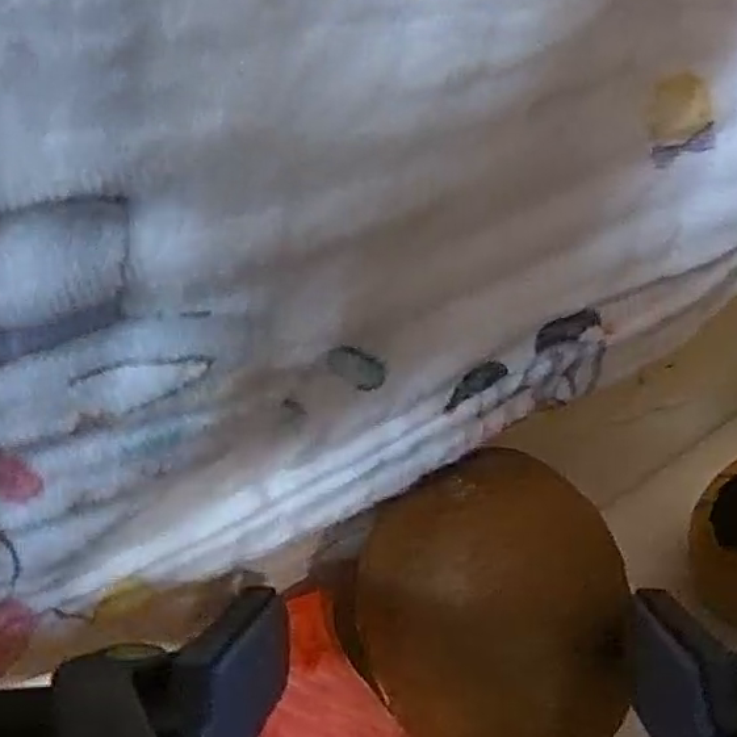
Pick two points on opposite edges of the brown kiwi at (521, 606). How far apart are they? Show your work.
Actual size ≈ 4.9 cm
Edges: (388, 708), (613, 537)
Size in pixels = √((613 − 388)² + (708 − 537)²) = 283 px
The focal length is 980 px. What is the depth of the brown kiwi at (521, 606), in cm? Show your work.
Depth = focal length × actual size ÷ size in pixels = 980 × 4.9 ÷ 283 = 17.0 cm
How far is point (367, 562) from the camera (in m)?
0.161
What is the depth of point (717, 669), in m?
0.101
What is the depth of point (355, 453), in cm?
13.0
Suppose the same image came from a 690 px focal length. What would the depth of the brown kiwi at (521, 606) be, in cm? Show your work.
Depth = focal length × actual size ÷ size in pixels = 690 × 4.9 ÷ 283 = 11.9 cm
